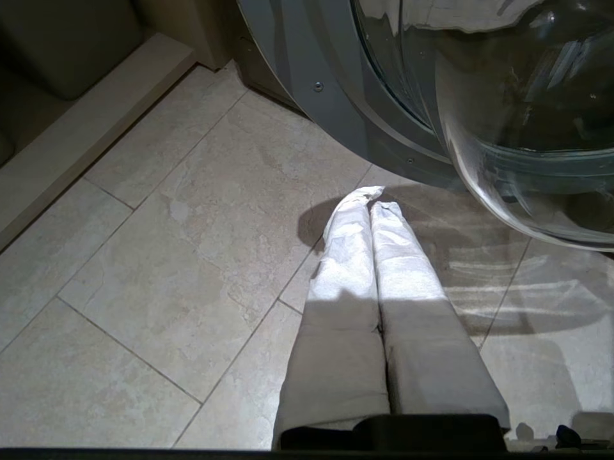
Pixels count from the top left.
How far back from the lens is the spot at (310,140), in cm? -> Roughly 89.4 cm
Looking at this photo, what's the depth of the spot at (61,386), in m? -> Roughly 0.698 m
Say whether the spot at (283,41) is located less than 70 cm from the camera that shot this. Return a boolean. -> True
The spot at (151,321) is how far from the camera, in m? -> Roughly 0.740 m
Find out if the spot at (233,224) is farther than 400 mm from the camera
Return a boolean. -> True
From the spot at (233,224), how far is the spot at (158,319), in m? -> Roughly 0.219 m
